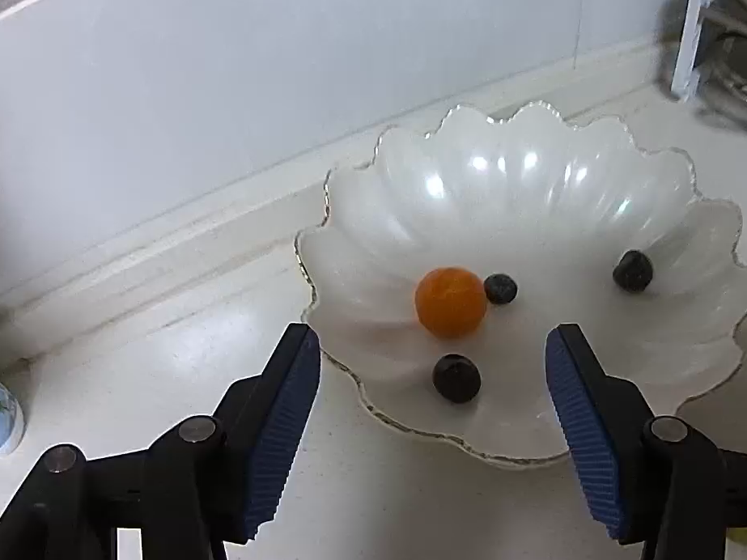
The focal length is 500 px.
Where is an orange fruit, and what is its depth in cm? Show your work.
Position in the image: (448, 294)
Opposite edges: (442, 268), (459, 337)
Size in pixels = √((459 − 442)² + (337 − 268)²) = 71 px
Real size ≈ 4.4 cm
Depth = focal length × real size ÷ size in pixels = 500 × 4.4 ÷ 71 = 31.0 cm
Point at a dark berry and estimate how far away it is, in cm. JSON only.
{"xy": [458, 382], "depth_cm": 26.4}
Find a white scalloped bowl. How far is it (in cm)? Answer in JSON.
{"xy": [534, 199], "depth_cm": 38.9}
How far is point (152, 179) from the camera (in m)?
0.315
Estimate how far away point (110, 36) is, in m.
0.244
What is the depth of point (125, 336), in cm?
32.6
